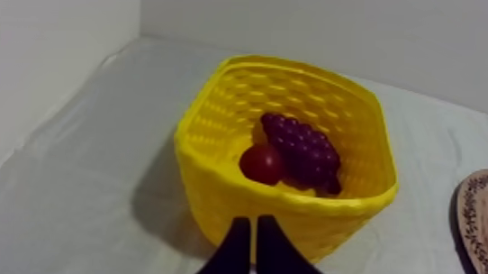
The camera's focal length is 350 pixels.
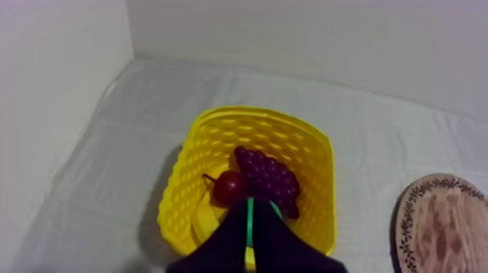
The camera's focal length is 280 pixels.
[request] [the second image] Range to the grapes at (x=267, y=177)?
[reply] 0.399 m
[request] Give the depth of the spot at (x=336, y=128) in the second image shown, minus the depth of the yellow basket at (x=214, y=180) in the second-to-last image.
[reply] 0.279 m
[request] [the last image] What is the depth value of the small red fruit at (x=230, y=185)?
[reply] 0.388 m
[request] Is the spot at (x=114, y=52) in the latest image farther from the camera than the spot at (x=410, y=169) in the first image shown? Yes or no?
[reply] yes
